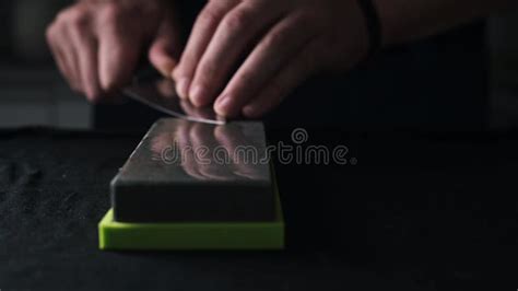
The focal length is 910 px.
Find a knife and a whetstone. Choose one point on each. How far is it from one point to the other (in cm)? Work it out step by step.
Knife: pixel (169, 101), depth ≈ 60.1 cm
Whetstone: pixel (197, 175), depth ≈ 42.2 cm
Gap in the image plane ≈ 5.2 cm
Depth gap = 60.1 - 42.2 = 17.9 cm
Straight-line distance = √(gap in the image plane² + depth gap²) = √(5.2² + 17.9²) = 18.6 cm
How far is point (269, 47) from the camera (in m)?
0.577
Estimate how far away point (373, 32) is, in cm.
63.6
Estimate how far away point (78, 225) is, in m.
0.436
